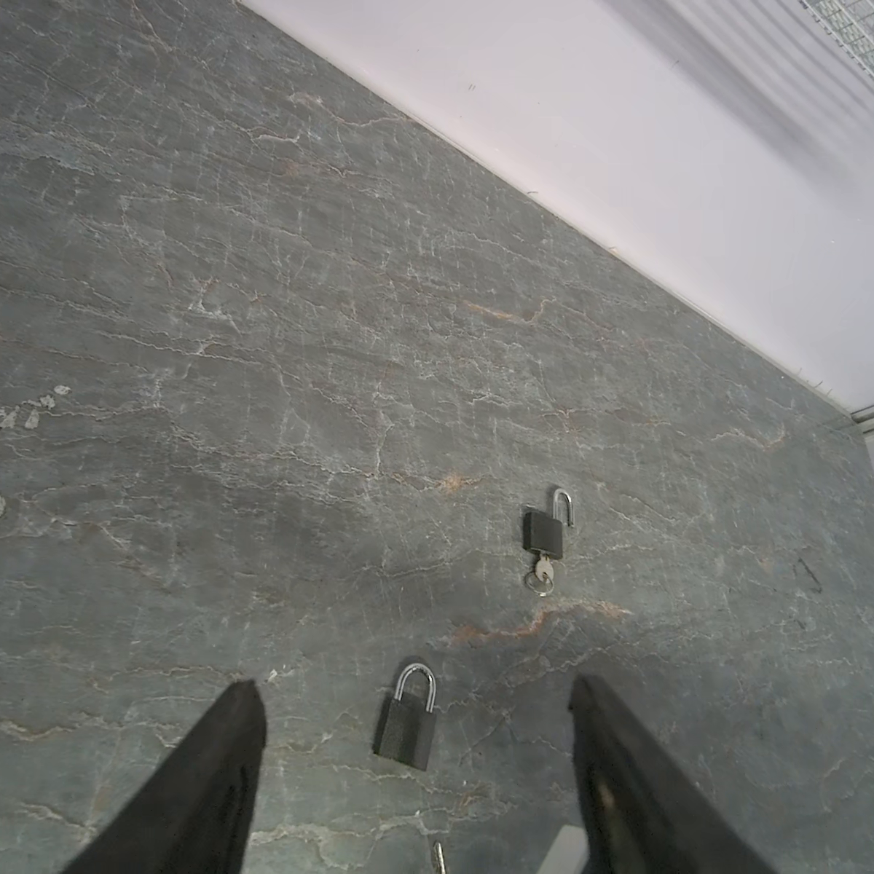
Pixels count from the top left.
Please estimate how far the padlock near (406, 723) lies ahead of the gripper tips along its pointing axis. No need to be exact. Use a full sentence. The forward distance from the fingertips along the gripper's pointing direction to the padlock near (406, 723) is 12 centimetres.
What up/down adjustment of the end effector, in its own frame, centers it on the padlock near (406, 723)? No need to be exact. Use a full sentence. For the arm to point straight at the padlock near (406, 723), its up/down shift in the gripper's own frame is 18 centimetres down.
